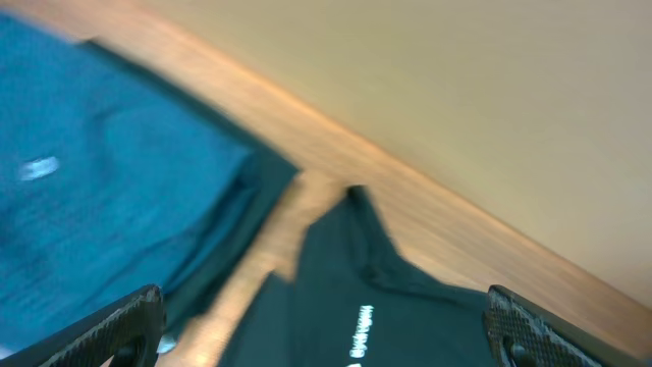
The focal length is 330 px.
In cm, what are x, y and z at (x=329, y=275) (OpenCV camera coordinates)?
(0.4, 11.9, 42.9)

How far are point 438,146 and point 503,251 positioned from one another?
241 millimetres

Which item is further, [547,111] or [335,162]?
[335,162]

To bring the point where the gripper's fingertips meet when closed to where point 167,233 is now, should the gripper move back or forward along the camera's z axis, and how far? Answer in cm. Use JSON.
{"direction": "forward", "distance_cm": 18.3}

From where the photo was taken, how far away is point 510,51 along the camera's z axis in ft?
1.13

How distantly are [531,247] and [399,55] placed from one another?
458mm

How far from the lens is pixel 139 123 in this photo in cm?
29.4

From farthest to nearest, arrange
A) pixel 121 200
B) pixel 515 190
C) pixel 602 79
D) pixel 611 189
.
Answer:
pixel 515 190 → pixel 611 189 → pixel 602 79 → pixel 121 200

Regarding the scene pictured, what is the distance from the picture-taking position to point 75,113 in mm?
272

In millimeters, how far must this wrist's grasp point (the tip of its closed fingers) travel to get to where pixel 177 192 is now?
235

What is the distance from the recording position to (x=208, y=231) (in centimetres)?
31.6

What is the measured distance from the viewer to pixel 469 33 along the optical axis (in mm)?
343

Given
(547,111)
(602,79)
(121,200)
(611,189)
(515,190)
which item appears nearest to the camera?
(121,200)

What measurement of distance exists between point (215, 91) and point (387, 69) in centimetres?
23.9

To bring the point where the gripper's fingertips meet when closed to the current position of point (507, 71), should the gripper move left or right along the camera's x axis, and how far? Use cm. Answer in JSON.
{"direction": "right", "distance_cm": 20.2}

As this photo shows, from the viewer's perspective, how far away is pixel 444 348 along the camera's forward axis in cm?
46.3

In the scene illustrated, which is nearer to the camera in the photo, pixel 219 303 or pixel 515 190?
pixel 219 303

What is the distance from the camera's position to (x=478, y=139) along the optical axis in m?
0.46

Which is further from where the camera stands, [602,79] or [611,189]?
[611,189]

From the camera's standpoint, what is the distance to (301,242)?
0.43 meters

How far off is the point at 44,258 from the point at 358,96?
0.39m

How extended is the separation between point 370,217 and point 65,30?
1.520 feet

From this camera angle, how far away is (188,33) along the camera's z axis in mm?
476

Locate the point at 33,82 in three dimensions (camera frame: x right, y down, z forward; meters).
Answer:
(-0.239, -0.083, 0.266)

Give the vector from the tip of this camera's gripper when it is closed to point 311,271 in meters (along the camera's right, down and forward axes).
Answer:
(-0.018, 0.077, 0.324)

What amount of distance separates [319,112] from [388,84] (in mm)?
132

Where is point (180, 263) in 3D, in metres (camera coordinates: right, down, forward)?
(-0.128, 0.070, 0.288)
